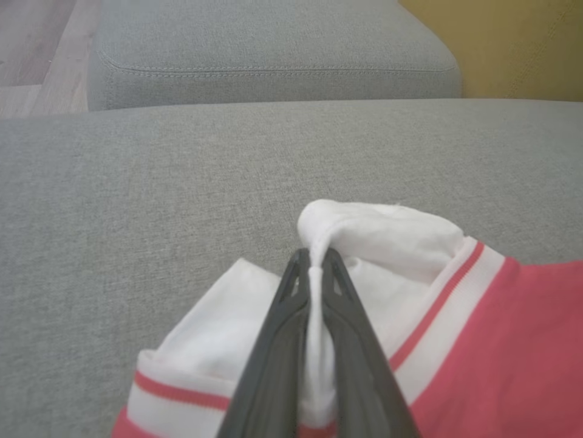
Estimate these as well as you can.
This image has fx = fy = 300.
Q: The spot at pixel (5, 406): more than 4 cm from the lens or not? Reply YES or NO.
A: YES
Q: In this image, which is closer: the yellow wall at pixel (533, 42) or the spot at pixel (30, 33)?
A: The yellow wall at pixel (533, 42) is nearer the lens.
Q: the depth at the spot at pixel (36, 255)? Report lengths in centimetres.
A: Estimated at 14.1 cm.
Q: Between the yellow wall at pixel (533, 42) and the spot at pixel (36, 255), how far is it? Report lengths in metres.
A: Just about 0.619 m.
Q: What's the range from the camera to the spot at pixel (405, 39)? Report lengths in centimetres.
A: Estimated at 44.7 cm.
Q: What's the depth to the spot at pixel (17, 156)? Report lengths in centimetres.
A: 18.8 cm, roughly.
